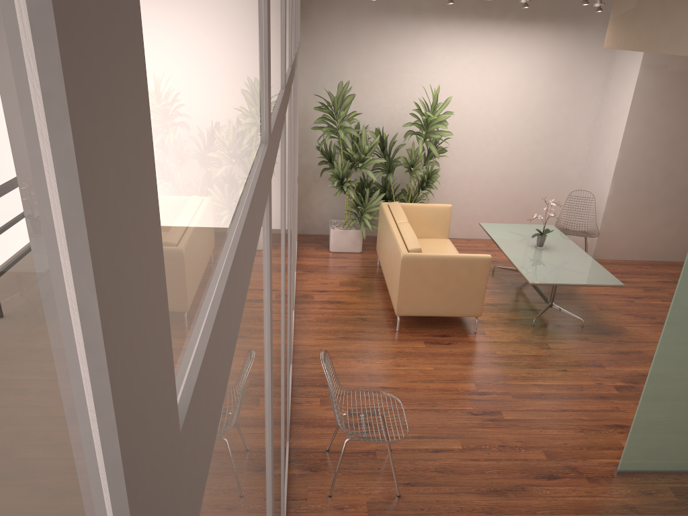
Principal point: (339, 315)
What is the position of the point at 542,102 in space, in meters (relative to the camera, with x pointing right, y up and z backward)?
(2.64, 2.77, -7.70)

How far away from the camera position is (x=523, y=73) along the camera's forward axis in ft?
24.7

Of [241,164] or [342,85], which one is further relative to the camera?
[342,85]

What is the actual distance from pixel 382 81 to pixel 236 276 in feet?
24.5

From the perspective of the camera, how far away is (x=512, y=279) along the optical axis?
7170 mm

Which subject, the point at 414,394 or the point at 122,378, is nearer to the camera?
the point at 122,378

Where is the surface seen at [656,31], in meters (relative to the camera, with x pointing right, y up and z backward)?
(1.98, 1.77, -3.71)

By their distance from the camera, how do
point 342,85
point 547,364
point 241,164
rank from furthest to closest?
point 342,85 → point 547,364 → point 241,164

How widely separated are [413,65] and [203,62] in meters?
7.63

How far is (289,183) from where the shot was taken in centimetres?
320

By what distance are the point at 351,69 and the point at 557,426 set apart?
5.09 m

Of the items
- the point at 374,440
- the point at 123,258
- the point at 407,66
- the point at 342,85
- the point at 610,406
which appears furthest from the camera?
the point at 407,66

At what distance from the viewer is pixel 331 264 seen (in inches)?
290

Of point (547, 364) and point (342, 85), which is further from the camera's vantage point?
point (342, 85)

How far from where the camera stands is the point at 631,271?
760cm

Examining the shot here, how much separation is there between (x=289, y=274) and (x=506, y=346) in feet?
9.60

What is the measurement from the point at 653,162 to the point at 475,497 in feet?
18.4

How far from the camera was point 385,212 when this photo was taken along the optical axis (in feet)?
21.9

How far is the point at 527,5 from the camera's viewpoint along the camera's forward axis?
638cm

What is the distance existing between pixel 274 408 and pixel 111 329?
1632 millimetres

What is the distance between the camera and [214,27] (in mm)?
505

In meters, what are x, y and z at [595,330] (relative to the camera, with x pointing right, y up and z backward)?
(2.61, -0.15, -6.06)

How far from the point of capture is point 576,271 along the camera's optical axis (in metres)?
5.97
